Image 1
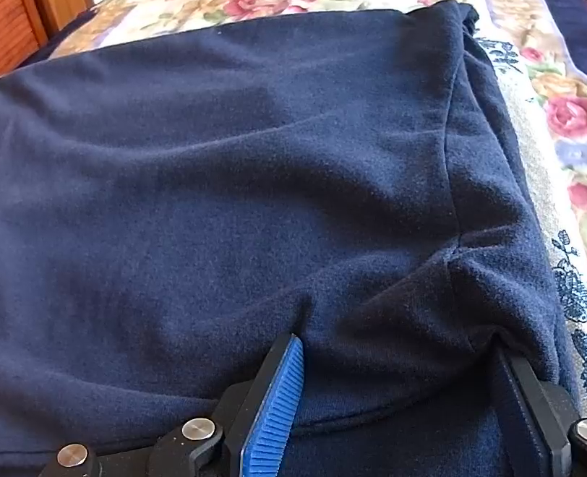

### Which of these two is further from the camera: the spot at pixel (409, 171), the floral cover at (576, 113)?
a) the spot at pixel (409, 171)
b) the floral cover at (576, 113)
b

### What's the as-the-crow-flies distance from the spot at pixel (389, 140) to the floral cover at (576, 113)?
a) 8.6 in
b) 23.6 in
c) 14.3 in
b

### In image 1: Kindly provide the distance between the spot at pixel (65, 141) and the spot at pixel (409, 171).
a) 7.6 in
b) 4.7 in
a

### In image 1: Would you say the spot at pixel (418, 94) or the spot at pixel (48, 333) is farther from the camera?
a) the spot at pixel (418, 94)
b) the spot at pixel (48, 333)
a

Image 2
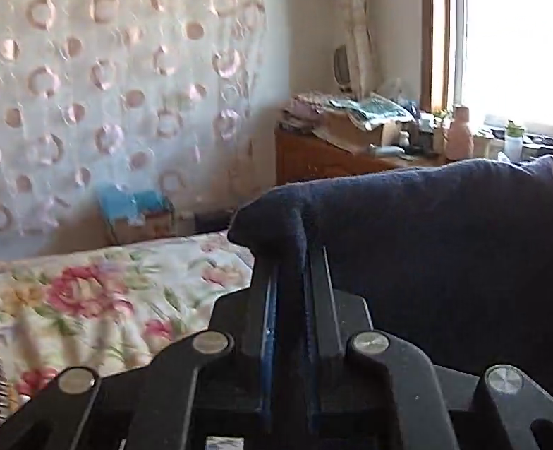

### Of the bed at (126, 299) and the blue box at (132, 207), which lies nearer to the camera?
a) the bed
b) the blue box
a

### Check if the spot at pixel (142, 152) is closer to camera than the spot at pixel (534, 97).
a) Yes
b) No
b

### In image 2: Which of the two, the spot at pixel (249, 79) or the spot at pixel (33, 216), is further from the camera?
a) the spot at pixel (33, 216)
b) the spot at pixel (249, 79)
b

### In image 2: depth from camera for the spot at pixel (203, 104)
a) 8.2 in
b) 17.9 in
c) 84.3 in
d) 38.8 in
c

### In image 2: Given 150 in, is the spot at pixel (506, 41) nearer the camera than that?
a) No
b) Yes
b

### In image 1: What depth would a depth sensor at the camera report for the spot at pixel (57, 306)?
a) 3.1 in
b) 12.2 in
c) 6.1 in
c

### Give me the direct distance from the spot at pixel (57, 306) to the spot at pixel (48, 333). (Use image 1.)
0.5 in

